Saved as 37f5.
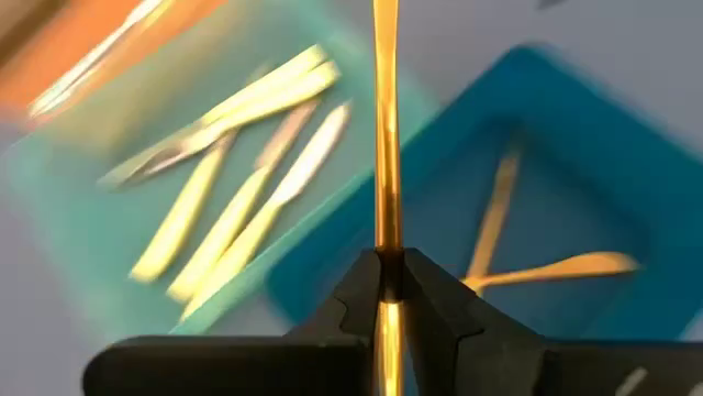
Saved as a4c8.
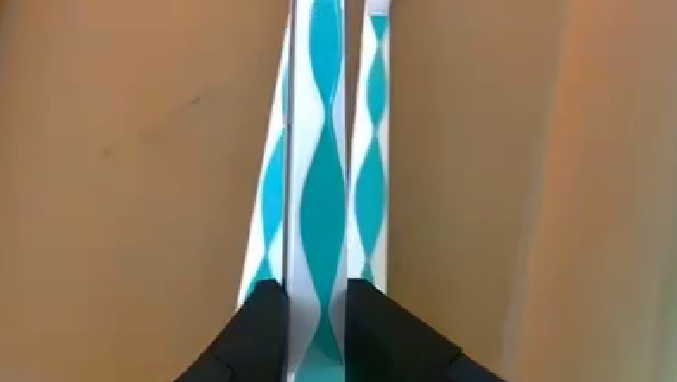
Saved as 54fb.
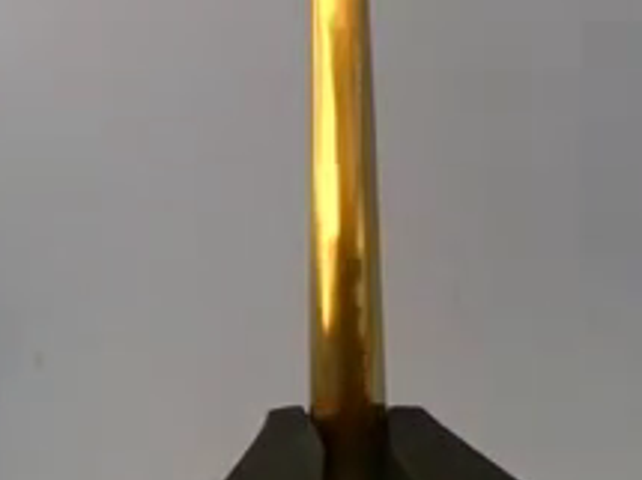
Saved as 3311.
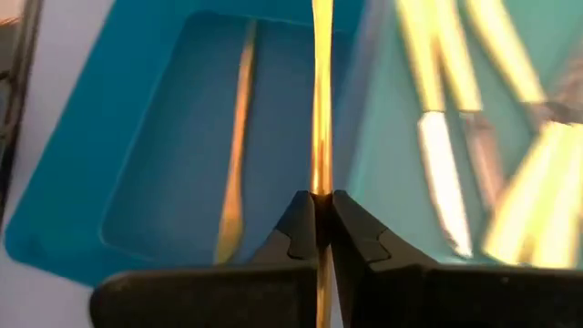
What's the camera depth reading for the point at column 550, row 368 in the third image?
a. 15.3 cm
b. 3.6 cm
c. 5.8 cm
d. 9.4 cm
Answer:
a. 15.3 cm
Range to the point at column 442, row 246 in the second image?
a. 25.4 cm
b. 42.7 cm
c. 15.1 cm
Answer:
c. 15.1 cm
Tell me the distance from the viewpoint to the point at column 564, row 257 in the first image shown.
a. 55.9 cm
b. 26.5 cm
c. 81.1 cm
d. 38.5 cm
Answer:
b. 26.5 cm
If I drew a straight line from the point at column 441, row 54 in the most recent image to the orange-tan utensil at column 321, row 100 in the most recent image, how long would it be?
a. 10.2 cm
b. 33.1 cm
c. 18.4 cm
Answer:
c. 18.4 cm
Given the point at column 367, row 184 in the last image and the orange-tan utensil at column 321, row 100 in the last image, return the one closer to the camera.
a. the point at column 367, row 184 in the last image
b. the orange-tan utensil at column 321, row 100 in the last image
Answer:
b. the orange-tan utensil at column 321, row 100 in the last image
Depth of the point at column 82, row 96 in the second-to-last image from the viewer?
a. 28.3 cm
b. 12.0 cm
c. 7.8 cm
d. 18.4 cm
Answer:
d. 18.4 cm
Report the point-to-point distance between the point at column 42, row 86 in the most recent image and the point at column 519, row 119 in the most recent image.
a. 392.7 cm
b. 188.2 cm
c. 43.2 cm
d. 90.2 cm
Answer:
c. 43.2 cm
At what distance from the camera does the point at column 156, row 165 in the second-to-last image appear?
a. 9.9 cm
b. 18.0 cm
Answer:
b. 18.0 cm
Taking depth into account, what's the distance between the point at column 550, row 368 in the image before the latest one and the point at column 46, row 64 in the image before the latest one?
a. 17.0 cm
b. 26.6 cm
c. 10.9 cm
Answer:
c. 10.9 cm
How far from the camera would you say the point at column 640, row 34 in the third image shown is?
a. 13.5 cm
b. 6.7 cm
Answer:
a. 13.5 cm
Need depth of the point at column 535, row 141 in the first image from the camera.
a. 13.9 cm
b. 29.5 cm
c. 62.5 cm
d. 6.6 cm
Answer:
b. 29.5 cm
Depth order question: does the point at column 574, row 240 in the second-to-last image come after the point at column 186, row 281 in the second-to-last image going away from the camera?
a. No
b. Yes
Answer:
a. No
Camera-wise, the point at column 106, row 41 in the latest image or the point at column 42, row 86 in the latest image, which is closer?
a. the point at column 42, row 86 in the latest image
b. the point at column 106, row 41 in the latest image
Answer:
b. the point at column 106, row 41 in the latest image
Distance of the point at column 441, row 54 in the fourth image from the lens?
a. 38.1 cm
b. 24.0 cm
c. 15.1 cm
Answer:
b. 24.0 cm
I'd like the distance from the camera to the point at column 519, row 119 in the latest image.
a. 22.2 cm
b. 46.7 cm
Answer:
a. 22.2 cm
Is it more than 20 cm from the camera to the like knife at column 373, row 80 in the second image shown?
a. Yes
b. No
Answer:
b. No
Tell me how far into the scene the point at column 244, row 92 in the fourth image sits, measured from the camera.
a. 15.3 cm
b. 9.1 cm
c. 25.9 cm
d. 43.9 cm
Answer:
c. 25.9 cm
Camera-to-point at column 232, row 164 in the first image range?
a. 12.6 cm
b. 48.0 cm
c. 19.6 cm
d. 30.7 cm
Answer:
d. 30.7 cm
